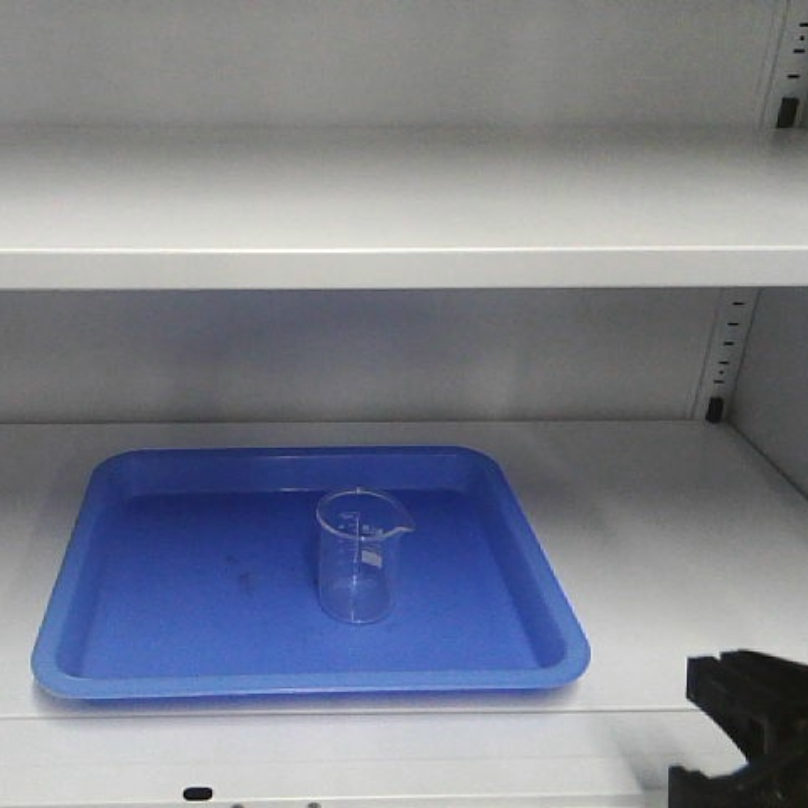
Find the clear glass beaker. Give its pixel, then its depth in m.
(354, 574), 0.586 m
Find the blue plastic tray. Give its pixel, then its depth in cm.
(179, 576), 59.7 cm
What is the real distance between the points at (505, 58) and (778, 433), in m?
0.403
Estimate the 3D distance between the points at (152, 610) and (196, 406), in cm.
28.7
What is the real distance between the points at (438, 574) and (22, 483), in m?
0.361
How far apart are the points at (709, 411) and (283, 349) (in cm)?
42.2
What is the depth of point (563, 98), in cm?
70.2
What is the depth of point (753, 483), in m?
0.711
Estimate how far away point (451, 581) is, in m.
0.595
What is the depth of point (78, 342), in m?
0.779
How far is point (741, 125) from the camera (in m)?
0.705
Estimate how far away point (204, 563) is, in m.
0.610
